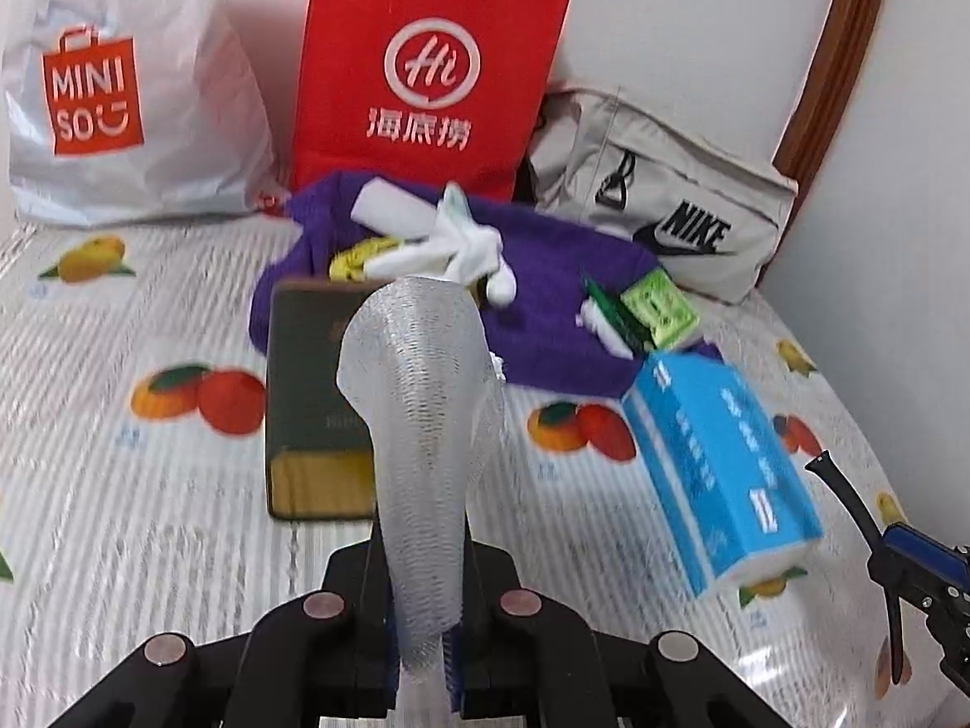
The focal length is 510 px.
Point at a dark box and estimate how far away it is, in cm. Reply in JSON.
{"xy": [313, 412], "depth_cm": 21.5}
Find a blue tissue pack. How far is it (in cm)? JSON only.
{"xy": [722, 462], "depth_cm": 25.5}
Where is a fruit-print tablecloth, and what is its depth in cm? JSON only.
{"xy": [51, 429], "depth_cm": 23.8}
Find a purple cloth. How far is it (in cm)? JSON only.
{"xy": [557, 264], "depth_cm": 48.1}
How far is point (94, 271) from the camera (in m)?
0.34
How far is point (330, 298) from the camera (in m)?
0.27
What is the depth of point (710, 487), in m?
0.25
